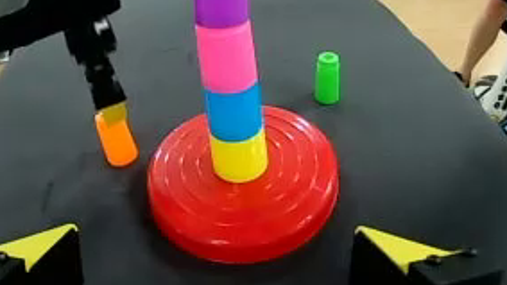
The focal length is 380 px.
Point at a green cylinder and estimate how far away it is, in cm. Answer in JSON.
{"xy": [326, 90], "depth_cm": 40.2}
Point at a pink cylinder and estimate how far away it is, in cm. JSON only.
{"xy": [226, 58], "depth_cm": 24.7}
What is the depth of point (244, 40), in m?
0.25
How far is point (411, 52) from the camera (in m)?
0.48
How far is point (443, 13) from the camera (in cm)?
215.7
